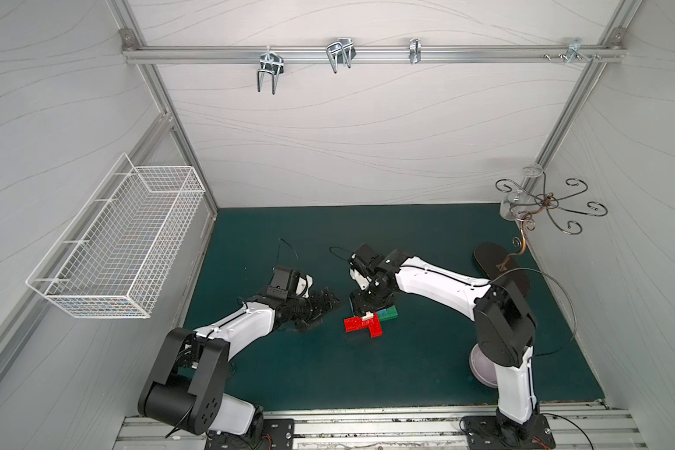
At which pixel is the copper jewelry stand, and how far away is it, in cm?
(505, 270), 104.1 cm
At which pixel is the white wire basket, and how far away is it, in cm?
(117, 253), 70.3 cm
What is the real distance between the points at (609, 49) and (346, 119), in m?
0.696
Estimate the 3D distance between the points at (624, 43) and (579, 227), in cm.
48.6
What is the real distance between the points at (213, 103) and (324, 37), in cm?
37.8
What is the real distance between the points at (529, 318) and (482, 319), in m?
0.106
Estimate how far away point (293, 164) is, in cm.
110.5
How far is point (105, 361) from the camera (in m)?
0.712
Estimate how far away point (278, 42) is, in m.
0.814
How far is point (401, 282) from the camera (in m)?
0.648
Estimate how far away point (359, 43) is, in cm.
82.4
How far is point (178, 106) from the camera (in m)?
0.947
